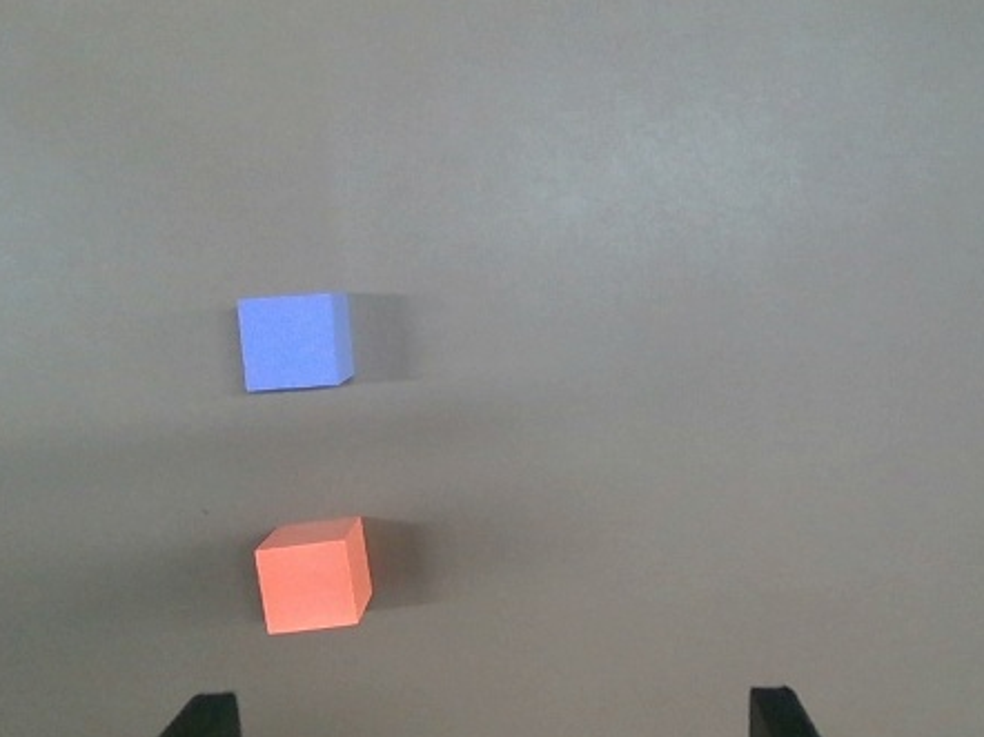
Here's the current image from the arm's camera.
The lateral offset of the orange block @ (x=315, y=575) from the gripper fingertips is 15 centimeters left.
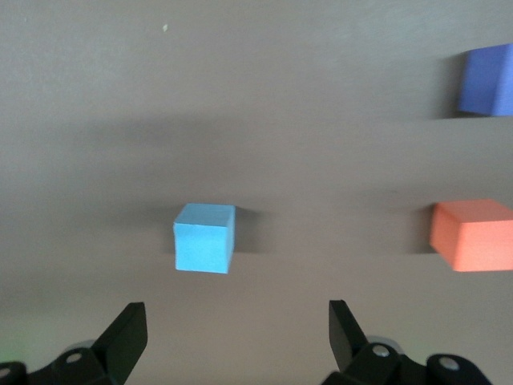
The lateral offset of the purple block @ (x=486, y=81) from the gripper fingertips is 23 centimeters right.
